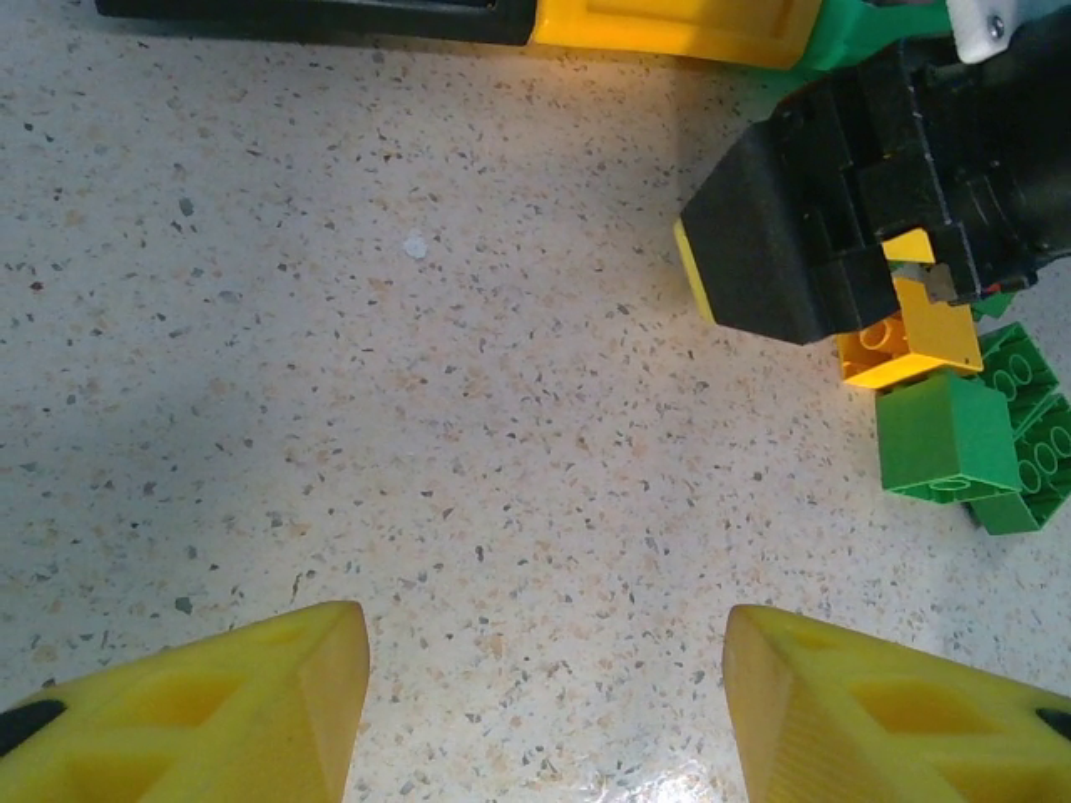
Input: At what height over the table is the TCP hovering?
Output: 8.5 centimetres.
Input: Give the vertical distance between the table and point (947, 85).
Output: 10.4 centimetres.
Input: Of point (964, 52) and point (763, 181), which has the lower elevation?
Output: Point (763, 181).
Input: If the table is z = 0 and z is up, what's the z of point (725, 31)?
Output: 3.5 centimetres.
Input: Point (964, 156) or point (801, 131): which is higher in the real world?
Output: Point (964, 156).
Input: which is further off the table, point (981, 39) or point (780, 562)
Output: Point (981, 39).
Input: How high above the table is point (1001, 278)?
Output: 9.2 centimetres.
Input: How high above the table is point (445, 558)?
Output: 0.0 centimetres.
